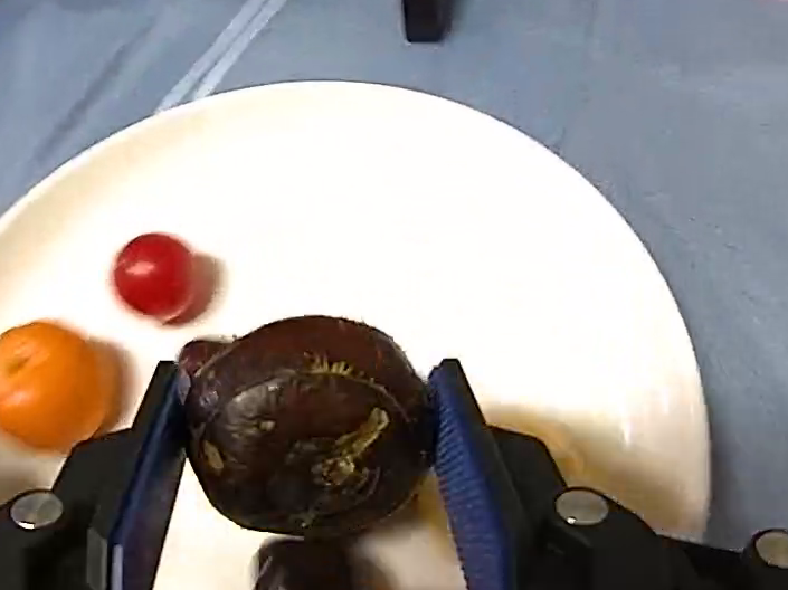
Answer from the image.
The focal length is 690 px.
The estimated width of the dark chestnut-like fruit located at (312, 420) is 39 mm.
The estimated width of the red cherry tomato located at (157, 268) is 29 mm.
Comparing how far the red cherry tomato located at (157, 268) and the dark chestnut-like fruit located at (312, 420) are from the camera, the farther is the red cherry tomato.
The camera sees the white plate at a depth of 220 mm.
